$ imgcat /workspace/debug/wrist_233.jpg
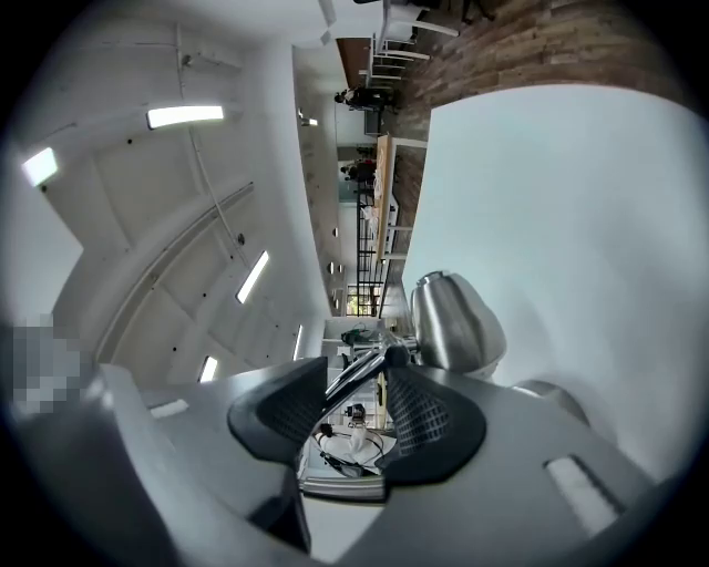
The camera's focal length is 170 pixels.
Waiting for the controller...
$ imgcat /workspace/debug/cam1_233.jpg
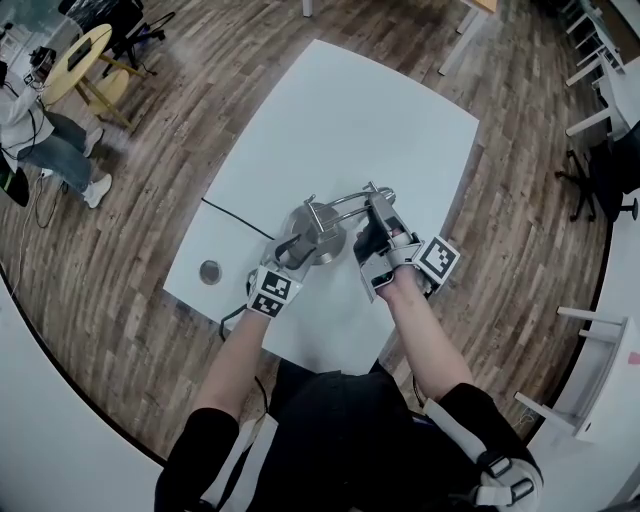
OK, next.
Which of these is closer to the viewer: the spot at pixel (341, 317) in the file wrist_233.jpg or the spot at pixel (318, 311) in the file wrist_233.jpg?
The spot at pixel (341, 317) in the file wrist_233.jpg.
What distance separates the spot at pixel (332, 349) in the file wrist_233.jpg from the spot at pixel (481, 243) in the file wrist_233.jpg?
~5.50m.
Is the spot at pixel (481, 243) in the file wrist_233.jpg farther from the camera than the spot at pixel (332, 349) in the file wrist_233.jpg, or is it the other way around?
The spot at pixel (332, 349) in the file wrist_233.jpg.
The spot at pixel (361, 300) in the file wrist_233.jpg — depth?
~5.45m.
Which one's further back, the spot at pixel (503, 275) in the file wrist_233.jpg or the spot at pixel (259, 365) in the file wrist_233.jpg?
The spot at pixel (259, 365) in the file wrist_233.jpg.
